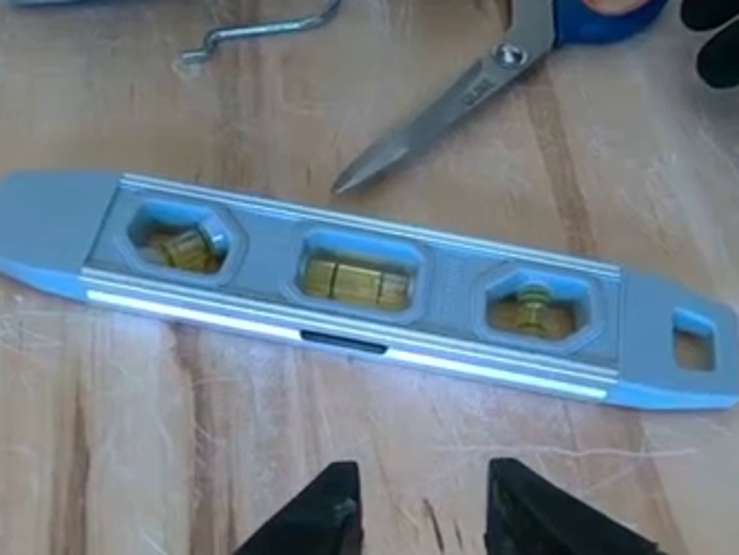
Give the end-effector-frame move to the silver level bar, all three parts. In mm, please.
Left: 10 millimeters, up: 7 millimeters, forward: 112 millimeters
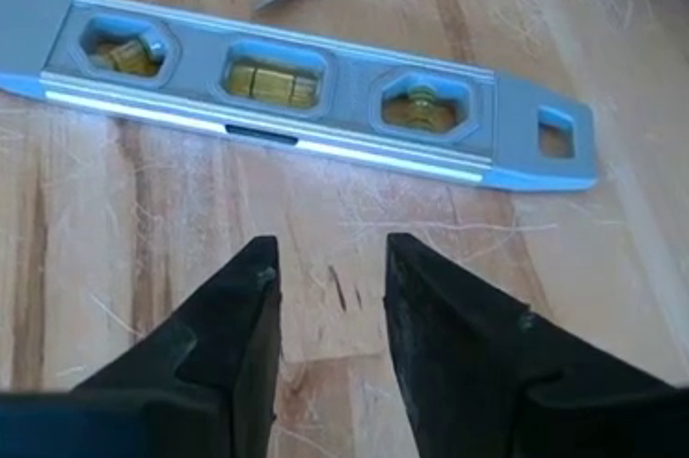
Give the end-effector-frame move to the silver level at x=272, y=84, all three parts. In mm, please.
Left: 12 millimeters, up: 5 millimeters, forward: 112 millimeters
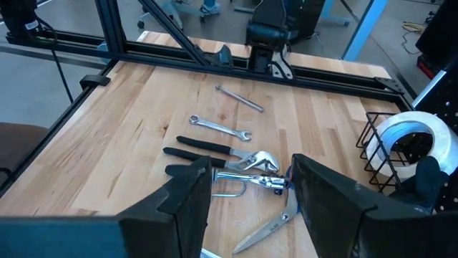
Give the end-effector-frame move to the scissors at x=275, y=218, all three parts.
(A) left: 59 millimeters, up: 191 millimeters, forward: 177 millimeters (B) right: 59 millimeters, down: 191 millimeters, forward: 177 millimeters (C) left: 59 millimeters, down: 191 millimeters, forward: 177 millimeters (D) right: 59 millimeters, up: 191 millimeters, forward: 177 millimeters
B
